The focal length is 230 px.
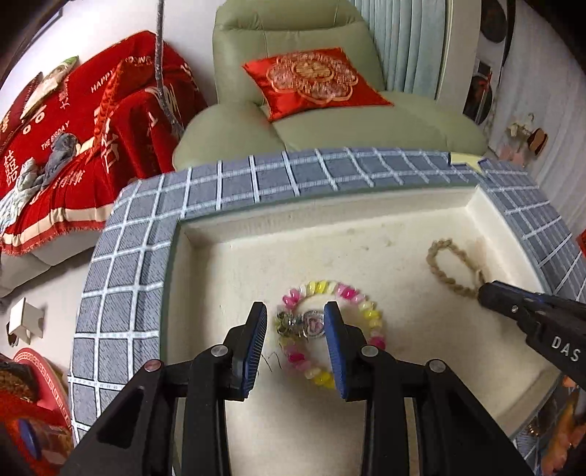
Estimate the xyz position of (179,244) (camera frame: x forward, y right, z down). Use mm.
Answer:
(144, -82, -4)

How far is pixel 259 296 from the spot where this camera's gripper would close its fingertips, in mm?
30

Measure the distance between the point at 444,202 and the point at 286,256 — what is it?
0.534 ft

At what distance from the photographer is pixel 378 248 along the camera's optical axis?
0.167m

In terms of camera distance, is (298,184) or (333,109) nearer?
(298,184)

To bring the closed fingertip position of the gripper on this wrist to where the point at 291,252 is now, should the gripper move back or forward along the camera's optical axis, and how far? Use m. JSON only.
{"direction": "forward", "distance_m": 0.038}

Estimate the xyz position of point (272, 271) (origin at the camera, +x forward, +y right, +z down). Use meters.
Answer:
(0.160, -0.016, 0.015)

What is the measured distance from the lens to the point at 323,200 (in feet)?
0.535

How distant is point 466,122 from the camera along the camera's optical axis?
52.9 cm

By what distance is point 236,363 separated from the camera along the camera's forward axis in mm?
69

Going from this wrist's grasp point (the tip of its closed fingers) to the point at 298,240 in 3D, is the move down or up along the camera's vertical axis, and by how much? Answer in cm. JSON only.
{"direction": "up", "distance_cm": 4.2}

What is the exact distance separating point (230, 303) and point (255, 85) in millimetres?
868

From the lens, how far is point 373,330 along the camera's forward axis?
0.126 m

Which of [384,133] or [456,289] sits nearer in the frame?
[456,289]

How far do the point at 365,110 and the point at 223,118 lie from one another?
1.339 feet

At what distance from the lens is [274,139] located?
456 mm

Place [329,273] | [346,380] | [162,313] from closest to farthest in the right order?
[346,380] < [162,313] < [329,273]

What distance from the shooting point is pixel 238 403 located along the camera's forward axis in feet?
0.350

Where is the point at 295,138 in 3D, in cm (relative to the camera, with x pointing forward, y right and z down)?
(47.6, 0.0, -25.7)

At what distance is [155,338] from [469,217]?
31.1 centimetres

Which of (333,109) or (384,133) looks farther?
(333,109)

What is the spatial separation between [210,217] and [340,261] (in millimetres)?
101

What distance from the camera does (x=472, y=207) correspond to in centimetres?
18.9

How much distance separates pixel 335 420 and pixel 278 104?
724 mm

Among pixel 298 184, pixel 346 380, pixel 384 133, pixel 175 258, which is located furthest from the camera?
pixel 384 133

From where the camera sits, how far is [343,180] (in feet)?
0.746

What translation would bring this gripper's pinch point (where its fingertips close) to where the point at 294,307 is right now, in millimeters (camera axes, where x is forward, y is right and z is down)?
(9, -1, 1)
